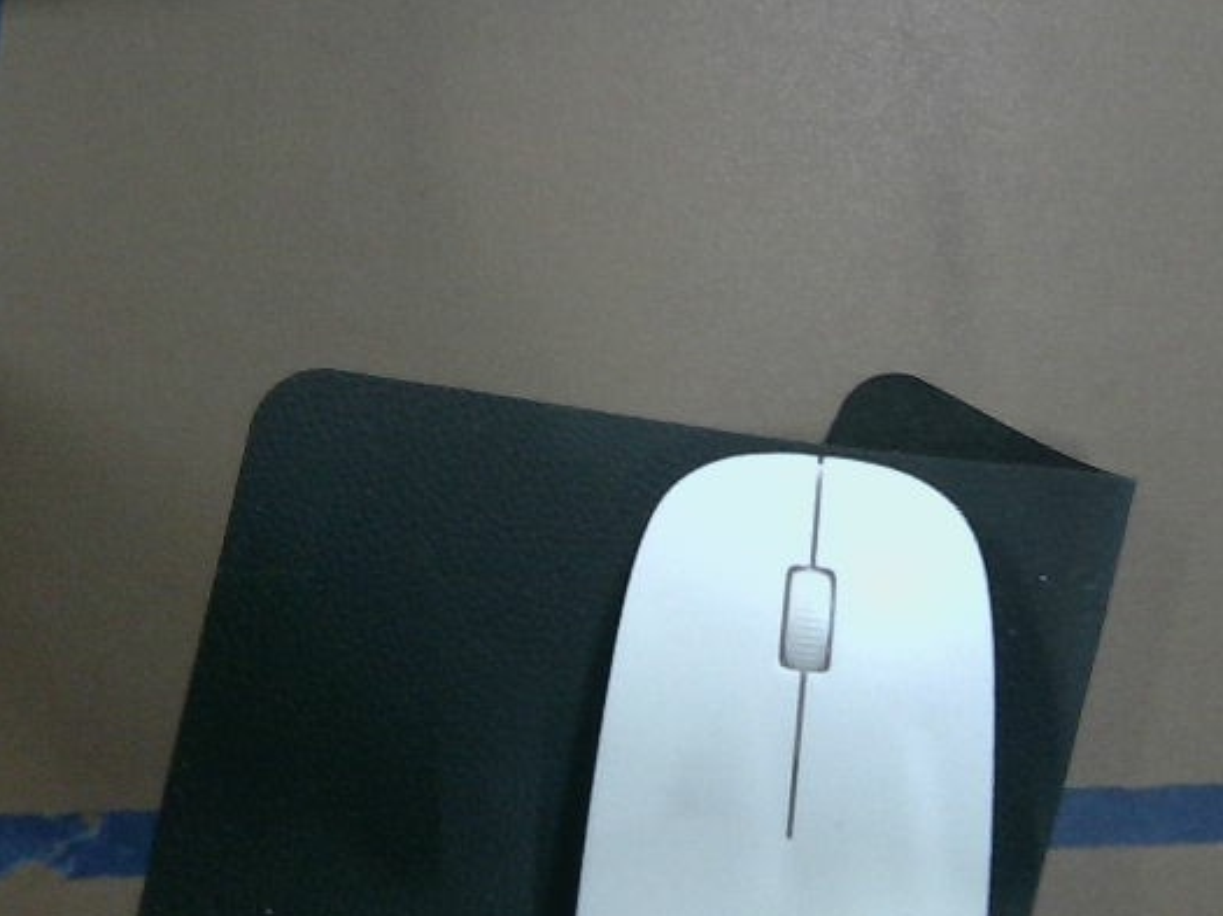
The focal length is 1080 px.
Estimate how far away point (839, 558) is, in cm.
16.5
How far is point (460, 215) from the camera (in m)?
0.19
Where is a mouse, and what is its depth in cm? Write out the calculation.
Pixel: (795, 747)
Edge pixels: (606, 689), (993, 689)
Size in the image = 993 − 606 = 387 px
True size ≈ 5.7 cm
Depth = focal length × true size / size in the image = 1080 × 5.7 / 387 = 15.9 cm
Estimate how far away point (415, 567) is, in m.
0.17
